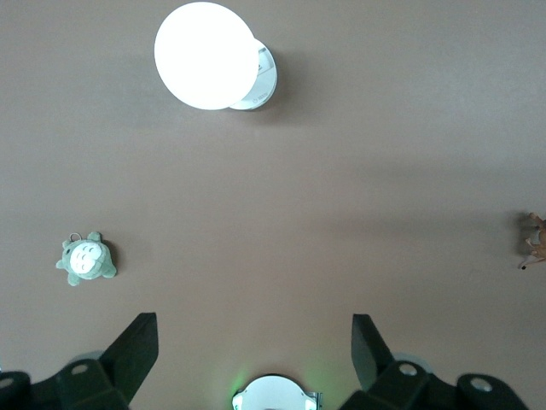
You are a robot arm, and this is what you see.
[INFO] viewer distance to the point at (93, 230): 67.5 centimeters
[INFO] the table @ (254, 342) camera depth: 71.7 centimeters
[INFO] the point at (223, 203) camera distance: 64.5 centimeters
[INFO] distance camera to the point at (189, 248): 67.3 centimeters
